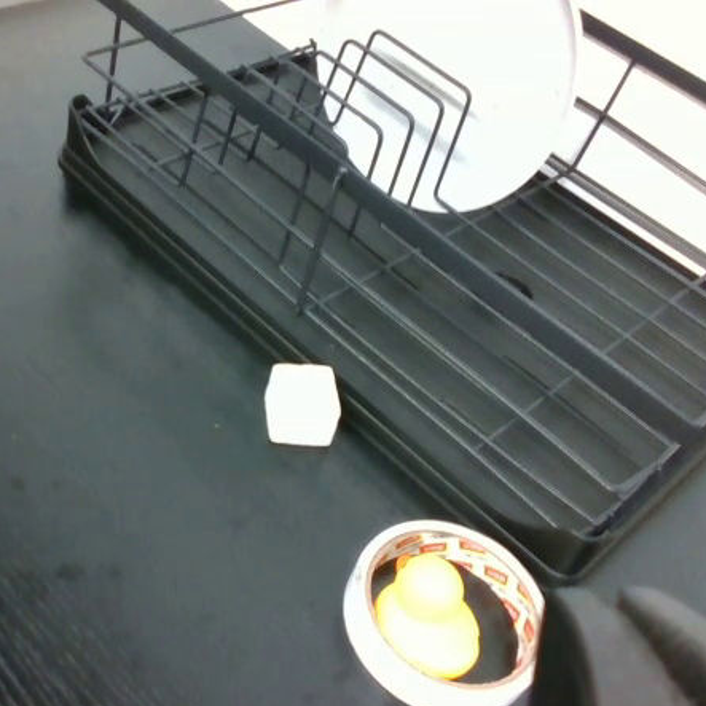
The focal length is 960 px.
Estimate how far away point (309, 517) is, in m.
0.507
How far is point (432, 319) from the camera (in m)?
0.612
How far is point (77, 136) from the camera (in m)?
0.648
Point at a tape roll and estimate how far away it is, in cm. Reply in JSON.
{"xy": [442, 698], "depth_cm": 44.0}
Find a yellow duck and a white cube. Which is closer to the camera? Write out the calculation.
Yellow duck: at (427, 623), depth: about 44.7 cm
White cube: at (300, 400), depth: about 52.0 cm
Compare the depths: 44.7 < 52.0
Answer: yellow duck
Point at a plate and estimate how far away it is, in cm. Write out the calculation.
Pixel: (470, 74)
Endpoints: (325, 105), (571, 105)
Apparent span = 571 - 325 = 246 px
Actual span: about 17.1 cm
Depth = focal length * actual span / apparent span = 960 * 17.1 / 246 = 66.7 cm
